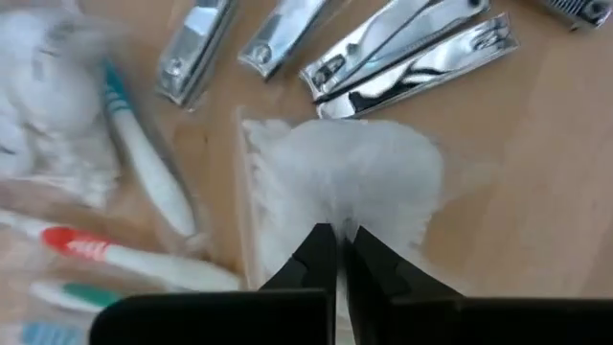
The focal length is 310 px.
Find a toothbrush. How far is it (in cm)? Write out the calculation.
Location: (163, 188)
Opposite edges: (106, 88), (189, 236)
Span in the image = √((189 − 106)² + (236 − 88)²) = 170 px
Physical span ≈ 7.0 cm
Depth = focal length × physical span / span in the image = 310 × 7.0 / 170 = 12.8 cm
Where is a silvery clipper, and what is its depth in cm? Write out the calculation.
Location: (484, 42)
Opposite edges: (325, 117), (510, 31)
Span in the image = √((510 − 325)² + (117 − 31)²) = 204 px
Physical span ≈ 7.6 cm
Depth = focal length × physical span / span in the image = 310 × 7.6 / 204 = 11.5 cm
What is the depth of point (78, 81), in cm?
11.2
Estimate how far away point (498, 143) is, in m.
0.123
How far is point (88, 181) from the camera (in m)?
0.130
